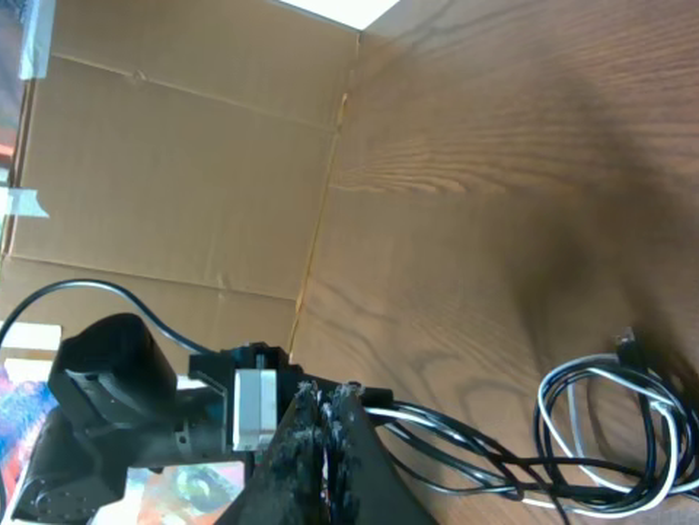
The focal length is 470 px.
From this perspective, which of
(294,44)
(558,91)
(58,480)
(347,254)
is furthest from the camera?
(294,44)

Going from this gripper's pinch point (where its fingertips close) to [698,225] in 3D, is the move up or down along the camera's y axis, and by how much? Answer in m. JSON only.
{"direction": "up", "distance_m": 0.059}

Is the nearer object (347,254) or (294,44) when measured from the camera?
(347,254)

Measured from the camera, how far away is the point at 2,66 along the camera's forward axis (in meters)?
0.804

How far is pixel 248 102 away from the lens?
3.144 ft

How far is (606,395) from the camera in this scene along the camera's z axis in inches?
14.24

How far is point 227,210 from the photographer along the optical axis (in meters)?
0.974

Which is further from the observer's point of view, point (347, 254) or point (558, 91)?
point (347, 254)

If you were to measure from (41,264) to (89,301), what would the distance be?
0.369 ft

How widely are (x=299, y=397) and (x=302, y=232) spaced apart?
3.158ft

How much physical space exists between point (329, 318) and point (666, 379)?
2.018 feet

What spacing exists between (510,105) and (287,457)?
527 mm

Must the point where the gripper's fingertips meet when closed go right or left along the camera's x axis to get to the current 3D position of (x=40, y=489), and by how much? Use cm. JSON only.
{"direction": "left", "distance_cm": 21.3}

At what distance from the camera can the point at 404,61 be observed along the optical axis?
0.788 metres

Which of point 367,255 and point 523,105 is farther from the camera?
point 367,255

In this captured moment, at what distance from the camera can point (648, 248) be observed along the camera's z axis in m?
0.353

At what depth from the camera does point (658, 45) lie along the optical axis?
37.4 cm

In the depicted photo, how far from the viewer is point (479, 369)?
491 millimetres

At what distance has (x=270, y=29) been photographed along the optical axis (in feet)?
3.136

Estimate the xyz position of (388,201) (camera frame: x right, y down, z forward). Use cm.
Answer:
(5.9, -9.5, 75.3)

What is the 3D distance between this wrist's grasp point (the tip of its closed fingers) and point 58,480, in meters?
0.322

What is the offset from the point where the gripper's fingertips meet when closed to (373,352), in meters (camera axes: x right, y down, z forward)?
(0.042, 0.099, 0.616)

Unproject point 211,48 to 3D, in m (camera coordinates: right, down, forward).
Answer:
(-0.275, -0.426, 0.920)

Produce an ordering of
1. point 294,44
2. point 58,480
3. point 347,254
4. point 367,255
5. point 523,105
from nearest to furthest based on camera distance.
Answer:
point 58,480, point 523,105, point 367,255, point 347,254, point 294,44

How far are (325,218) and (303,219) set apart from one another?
2.13 inches

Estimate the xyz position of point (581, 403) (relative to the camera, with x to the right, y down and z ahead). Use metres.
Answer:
(0.179, 0.109, 0.379)

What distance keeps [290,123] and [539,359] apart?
74.5 centimetres
